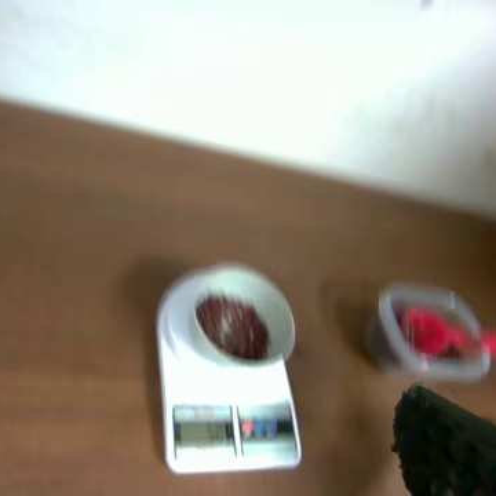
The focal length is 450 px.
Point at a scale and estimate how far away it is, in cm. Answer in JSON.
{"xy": [229, 408], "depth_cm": 48.0}
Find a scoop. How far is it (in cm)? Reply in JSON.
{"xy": [434, 336], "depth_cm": 62.3}
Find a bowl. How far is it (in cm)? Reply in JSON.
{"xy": [232, 281], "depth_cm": 53.0}
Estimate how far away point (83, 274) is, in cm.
53.9
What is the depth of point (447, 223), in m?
0.943
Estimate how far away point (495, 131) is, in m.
0.801
